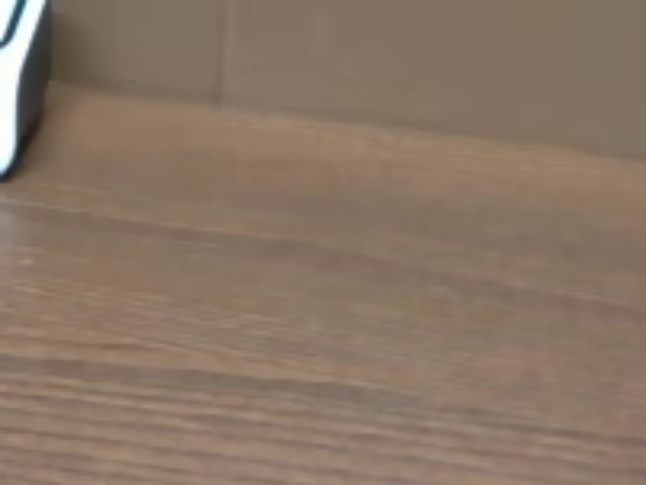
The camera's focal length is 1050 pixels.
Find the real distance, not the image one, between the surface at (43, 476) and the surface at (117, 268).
Measured in 3D, the distance from the surface at (43, 476) to the surface at (117, 268) is 13.5 cm.
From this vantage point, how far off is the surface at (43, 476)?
The z-distance from the camera to the surface at (43, 476) is 35.7 cm.
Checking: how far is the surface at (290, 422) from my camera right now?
The surface at (290, 422) is at a depth of 39.5 cm.
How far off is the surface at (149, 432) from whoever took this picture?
In camera coordinates, the surface at (149, 432) has a depth of 38.2 cm.
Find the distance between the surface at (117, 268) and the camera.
The surface at (117, 268) has a depth from the camera of 47.3 cm.
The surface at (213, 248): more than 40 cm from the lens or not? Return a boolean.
True
